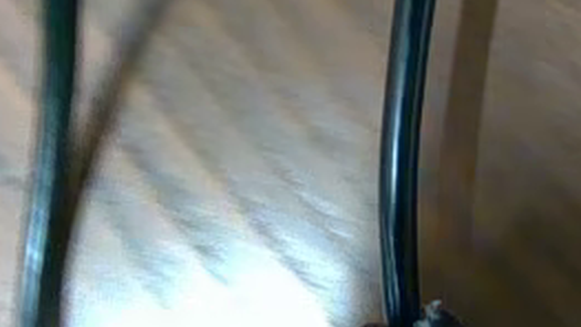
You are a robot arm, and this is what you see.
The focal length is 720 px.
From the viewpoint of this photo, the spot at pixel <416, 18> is 9 centimeters away.
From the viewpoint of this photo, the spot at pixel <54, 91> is 11 centimeters away.
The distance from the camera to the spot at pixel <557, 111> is 9 centimeters.
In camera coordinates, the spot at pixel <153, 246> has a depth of 11 centimeters.
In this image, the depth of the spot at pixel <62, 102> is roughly 11 centimeters.
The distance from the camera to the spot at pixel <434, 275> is 10 centimeters.
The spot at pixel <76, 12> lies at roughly 11 centimeters from the camera.
